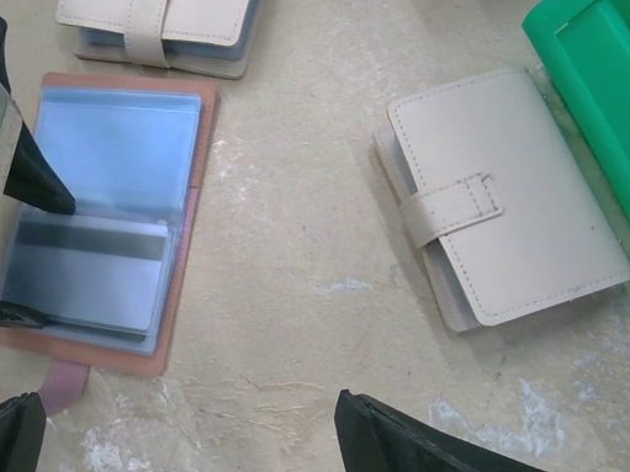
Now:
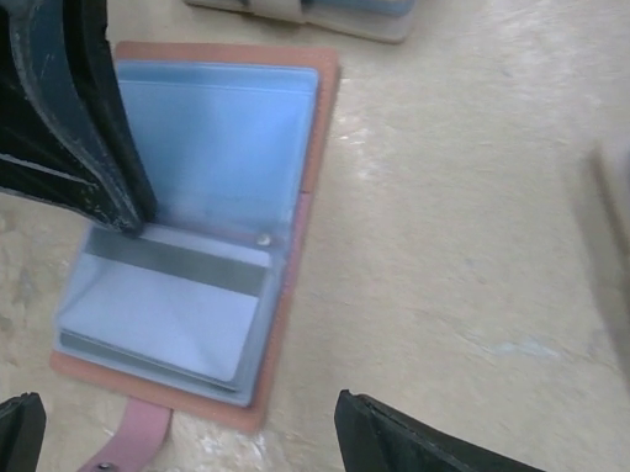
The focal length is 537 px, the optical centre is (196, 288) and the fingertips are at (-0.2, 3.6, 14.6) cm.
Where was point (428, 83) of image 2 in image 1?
[262, 105]
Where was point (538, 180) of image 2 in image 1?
[342, 166]
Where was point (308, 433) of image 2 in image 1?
[201, 375]
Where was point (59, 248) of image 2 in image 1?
out of view
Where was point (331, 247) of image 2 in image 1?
[204, 229]
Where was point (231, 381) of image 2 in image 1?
[143, 327]
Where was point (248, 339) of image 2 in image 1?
[155, 294]
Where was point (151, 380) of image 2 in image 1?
[72, 340]
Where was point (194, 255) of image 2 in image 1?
[106, 234]
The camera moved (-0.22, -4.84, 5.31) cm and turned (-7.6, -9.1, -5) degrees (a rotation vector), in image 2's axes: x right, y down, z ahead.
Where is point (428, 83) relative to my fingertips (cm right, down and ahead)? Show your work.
Match in image 1: (262, 105)
Lens distortion: small
With the camera's turn undone = (262, 105) rotated by (7.6, 9.1, 5) degrees = (378, 24)
Shift in y = 24 - 83 = -59 px
Pixels from centre = 24 - 288 = -264 px
Depth = (focal length × move down - pixels from centre × move ahead) / shift = (537 × (-4.84) - (-264) × 5.31) / (-59) = (-2599.08 - (-1401.84)) / (-59) = -1197.24 / (-59) = 20.3 cm
Right of the camera = (x - centre x) × depth / focal length = (428 - 196) × 20.3 / 537 = 8.8 cm
Down from the camera = (y - centre y) × depth / focal length = (83 - 288) × 20.3 / 537 = -7.7 cm
Offset = (right, down, depth) - fingertips = (8.8, -7.7, 20.3) - (-0.2, 3.6, 14.6) = (9.0, -11.3, 5.7) cm
Is that point where the fingertips would close? no
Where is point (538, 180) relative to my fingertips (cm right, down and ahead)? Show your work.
Match in image 1: (342, 166)
Lens distortion: small
With the camera's turn undone = (342, 166) rotated by (7.6, 9.1, 5) degrees = (462, 97)
Shift in y = 97 - 180 = -83 px
Pixels from centre = 97 - 288 = -191 px
Depth = (focal length × move down - pixels from centre × move ahead) / shift = (537 × (-4.84) - (-191) × 5.31) / (-83) = (-2599.08 - (-1014.21)) / (-83) = -1584.87 / (-83) = 19.1 cm
Right of the camera ≈ 12.3 cm
Down from the camera ≈ -3.9 cm
Offset = (right, down, depth) - fingertips = (12.3, -3.9, 19.1) - (-0.2, 3.6, 14.6) = (12.5, -7.5, 4.5) cm
Is that point where the fingertips would close? no
